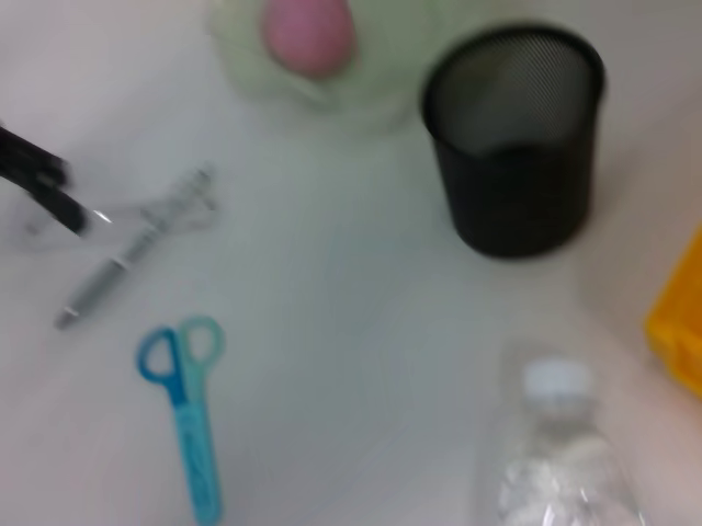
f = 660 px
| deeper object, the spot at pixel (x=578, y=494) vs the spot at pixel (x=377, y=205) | spot at pixel (x=377, y=205) |
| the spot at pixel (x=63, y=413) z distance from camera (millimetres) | 402 |
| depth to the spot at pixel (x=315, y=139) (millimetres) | 450 |
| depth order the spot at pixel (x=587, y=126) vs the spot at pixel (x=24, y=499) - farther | spot at pixel (x=24, y=499) |
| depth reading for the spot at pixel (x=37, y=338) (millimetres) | 434 |
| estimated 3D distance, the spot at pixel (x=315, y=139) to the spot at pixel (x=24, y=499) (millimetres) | 281 |
